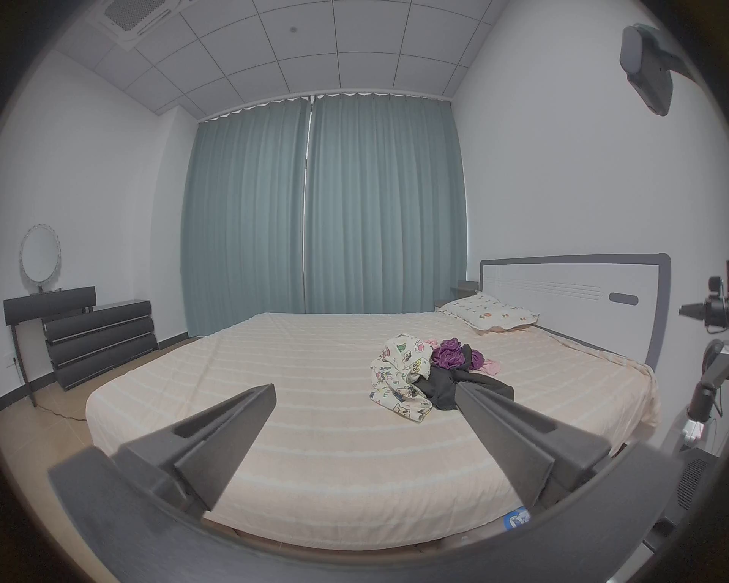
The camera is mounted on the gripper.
Of pixel column 417, row 122 and pixel column 290, row 327, which lies nearer to the camera? -> pixel column 290, row 327
What is the distance between the camera and pixel column 201, row 238 in m? -> 1.83
Distance of pixel column 417, row 122 relative to pixel column 201, row 238 in m? -> 2.82
For this image, determine the depth of pixel column 358, row 150. I need it in m. -> 1.79
How far into the scene is pixel column 242, row 203, counting from the camera in m? -> 1.81
Let me check the distance from pixel column 290, row 327 to pixel column 523, row 315. I need it in m. -> 1.48
